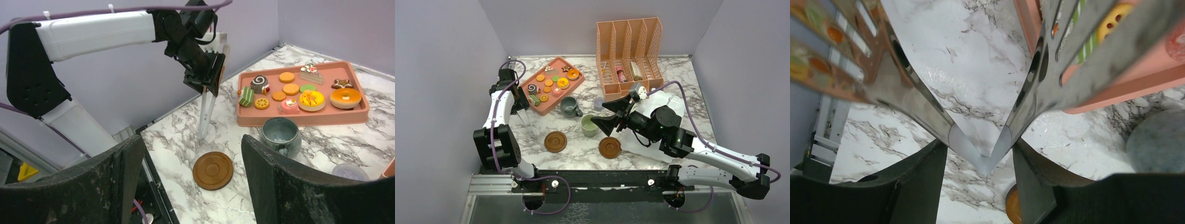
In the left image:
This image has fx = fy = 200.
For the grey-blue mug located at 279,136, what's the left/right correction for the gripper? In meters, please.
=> Right: 0.202 m
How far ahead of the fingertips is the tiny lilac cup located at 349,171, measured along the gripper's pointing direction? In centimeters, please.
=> 8.3 cm
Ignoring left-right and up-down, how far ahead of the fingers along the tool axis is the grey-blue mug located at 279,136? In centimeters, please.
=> 18.9 cm
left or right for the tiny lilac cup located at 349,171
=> Right
